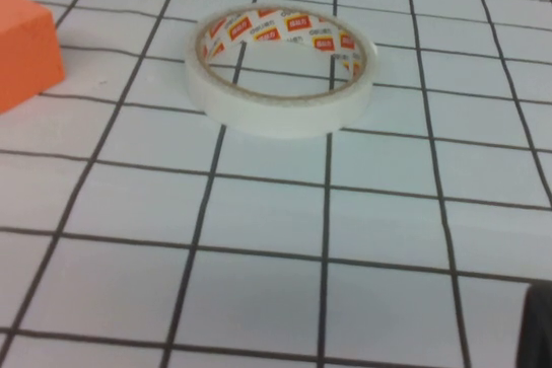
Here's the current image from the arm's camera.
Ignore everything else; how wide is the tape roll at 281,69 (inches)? Roughly 3.5 inches.
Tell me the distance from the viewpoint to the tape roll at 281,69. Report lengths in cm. Roughly 31.7 centimetres.
